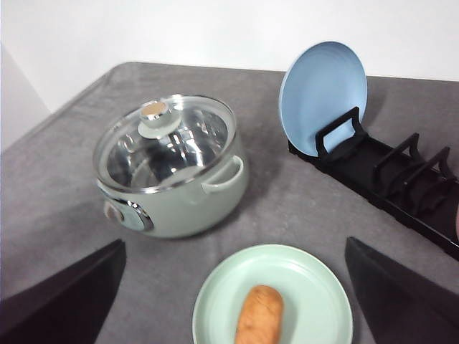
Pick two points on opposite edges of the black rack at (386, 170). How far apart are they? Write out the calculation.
Physical size ≈ 12.9 cm
Opposite edges: (372, 203), (417, 134)
Size in the image = √((417 - 372)² + (203 - 134)²) = 82 px
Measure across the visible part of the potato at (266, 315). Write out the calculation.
Physical size ≈ 4.9 cm
Opposite edges: (240, 313), (281, 317)
Size in the image = √((281 - 240)² + (317 - 313)²) = 41 px
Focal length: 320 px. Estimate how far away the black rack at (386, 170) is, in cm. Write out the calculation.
Distance from the camera = focal length · physical size / size in the image = 320 · 12.9 / 82 = 50.3 cm
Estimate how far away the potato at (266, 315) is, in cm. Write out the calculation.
Distance from the camera = focal length · physical size / size in the image = 320 · 4.9 / 41 = 38.2 cm
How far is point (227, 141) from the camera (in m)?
0.503
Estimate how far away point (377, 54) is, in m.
0.752
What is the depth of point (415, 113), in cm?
66.2
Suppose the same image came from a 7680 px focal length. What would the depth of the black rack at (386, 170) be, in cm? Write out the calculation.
Distance from the camera = focal length · physical size / size in the image = 7680 · 12.9 / 82 = 1208.2 cm
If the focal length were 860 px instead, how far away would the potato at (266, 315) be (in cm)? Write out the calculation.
Distance from the camera = focal length · physical size / size in the image = 860 · 4.9 / 41 = 102.8 cm
